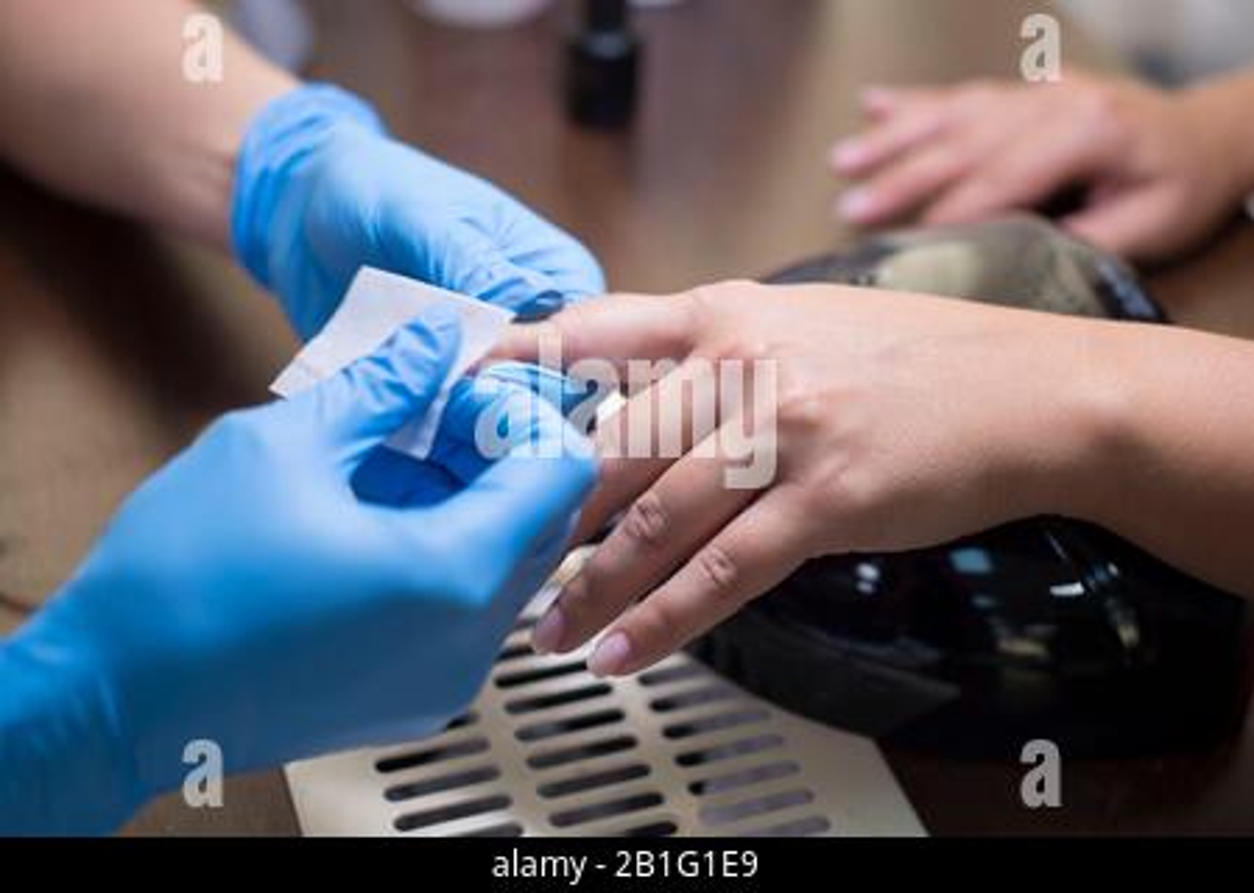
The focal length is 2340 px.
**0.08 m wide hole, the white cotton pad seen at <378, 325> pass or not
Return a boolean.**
true

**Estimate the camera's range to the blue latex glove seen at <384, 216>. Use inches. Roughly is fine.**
29

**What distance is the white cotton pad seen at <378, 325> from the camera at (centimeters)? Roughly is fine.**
67

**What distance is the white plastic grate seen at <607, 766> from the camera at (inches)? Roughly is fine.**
27

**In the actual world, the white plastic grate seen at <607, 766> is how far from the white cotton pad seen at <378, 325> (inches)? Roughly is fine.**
6

